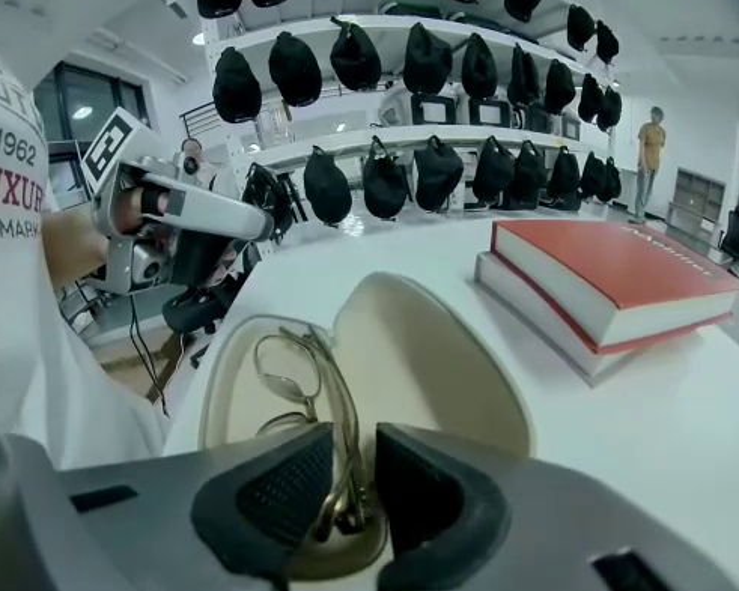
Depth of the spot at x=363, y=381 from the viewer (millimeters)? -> About 146mm.
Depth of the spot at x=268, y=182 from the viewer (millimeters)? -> About 662mm.
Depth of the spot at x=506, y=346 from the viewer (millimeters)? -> About 171mm.
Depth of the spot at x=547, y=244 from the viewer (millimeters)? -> About 159mm.
